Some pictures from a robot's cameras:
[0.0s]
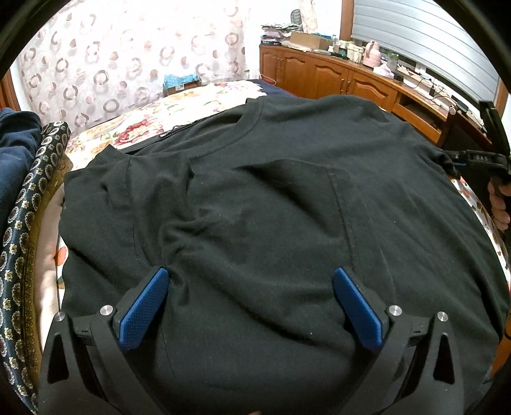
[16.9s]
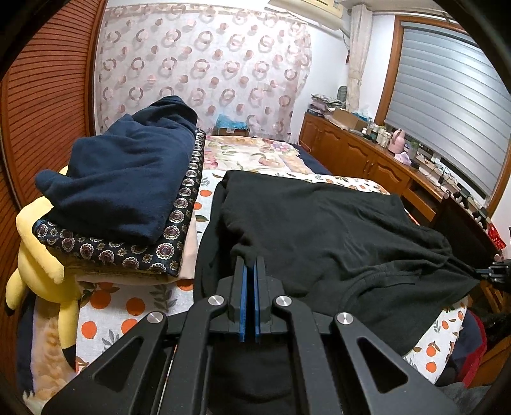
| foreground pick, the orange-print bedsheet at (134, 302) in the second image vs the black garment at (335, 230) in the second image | the orange-print bedsheet |
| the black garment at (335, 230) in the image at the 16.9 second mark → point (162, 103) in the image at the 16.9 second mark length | 32.5 cm |
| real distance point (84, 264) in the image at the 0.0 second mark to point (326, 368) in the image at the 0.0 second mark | 16.8 cm |
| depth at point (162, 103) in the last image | 25.5 cm |
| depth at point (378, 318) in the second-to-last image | 5.9 cm |
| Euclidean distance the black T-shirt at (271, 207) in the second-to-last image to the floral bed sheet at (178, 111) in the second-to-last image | 92.2 cm |
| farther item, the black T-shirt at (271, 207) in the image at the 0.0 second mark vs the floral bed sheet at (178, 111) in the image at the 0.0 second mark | the floral bed sheet |
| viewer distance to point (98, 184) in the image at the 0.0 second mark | 14.1 cm |
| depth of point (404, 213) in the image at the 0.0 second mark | 13.3 cm |
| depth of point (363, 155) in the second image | 140.5 cm |
